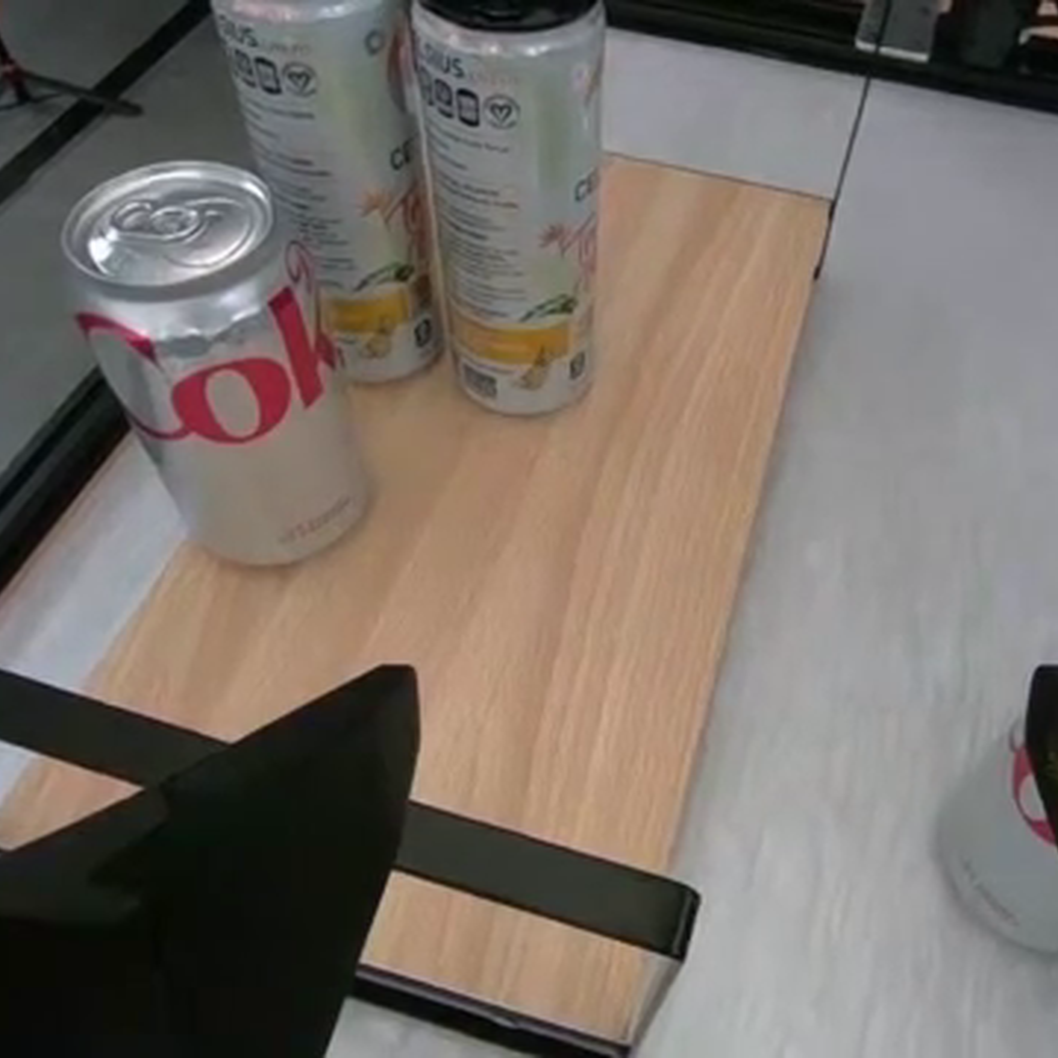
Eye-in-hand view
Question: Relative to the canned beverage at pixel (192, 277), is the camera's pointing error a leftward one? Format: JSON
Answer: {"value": "no"}

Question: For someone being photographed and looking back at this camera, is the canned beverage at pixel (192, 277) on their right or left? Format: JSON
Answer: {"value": "right"}

